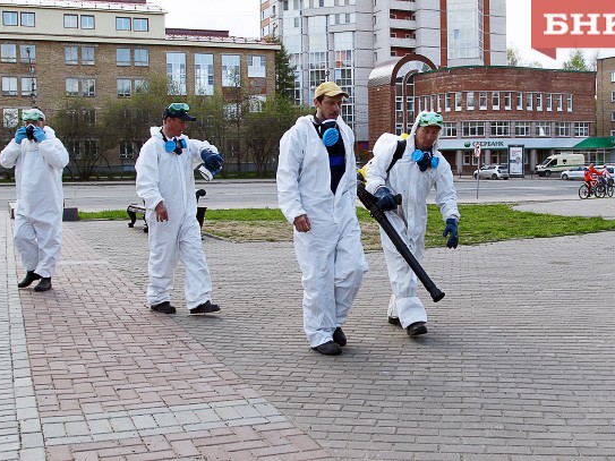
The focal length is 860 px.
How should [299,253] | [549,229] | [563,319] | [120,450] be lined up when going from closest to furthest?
[120,450] < [299,253] < [563,319] < [549,229]

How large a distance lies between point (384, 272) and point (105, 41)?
2746 inches

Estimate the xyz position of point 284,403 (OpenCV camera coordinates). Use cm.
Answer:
(-14, 105, 521)

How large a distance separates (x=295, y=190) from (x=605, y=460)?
3143 mm

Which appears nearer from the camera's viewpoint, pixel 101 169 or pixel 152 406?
pixel 152 406

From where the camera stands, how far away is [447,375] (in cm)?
592

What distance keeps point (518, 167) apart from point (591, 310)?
6624cm

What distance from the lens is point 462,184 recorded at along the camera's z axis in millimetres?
57949

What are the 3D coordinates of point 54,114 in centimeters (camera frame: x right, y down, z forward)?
(-2119, -969, 7211)

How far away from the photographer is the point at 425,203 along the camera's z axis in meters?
7.37

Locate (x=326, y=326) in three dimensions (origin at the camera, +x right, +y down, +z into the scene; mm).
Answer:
(148, 740, 6627)

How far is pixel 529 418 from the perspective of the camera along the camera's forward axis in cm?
494

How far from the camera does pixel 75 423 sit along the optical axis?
4734 millimetres

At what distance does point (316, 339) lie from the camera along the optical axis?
21.6 feet

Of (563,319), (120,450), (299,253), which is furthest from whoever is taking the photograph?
(563,319)

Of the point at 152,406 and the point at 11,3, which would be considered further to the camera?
the point at 11,3

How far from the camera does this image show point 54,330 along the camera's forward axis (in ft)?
23.9

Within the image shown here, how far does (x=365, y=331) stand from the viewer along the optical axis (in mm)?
7525

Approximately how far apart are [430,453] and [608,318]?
432cm

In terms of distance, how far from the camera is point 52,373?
229 inches

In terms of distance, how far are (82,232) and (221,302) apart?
33.4 feet

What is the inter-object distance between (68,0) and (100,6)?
296 centimetres

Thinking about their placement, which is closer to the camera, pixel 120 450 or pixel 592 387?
pixel 120 450
